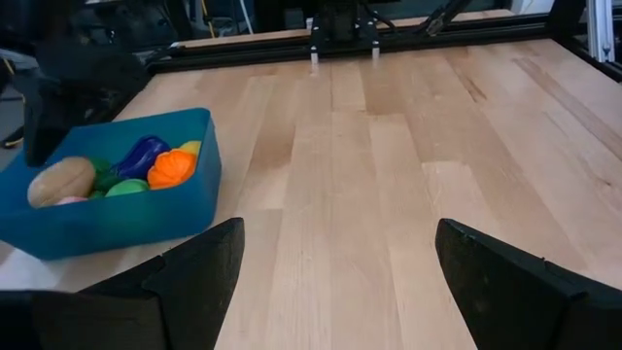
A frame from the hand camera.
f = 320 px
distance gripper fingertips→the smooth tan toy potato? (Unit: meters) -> 0.292 m
